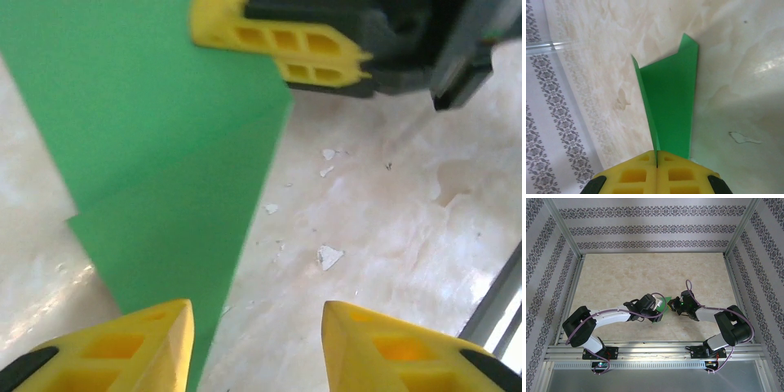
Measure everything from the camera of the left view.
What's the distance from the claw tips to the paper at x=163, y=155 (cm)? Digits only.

7.6

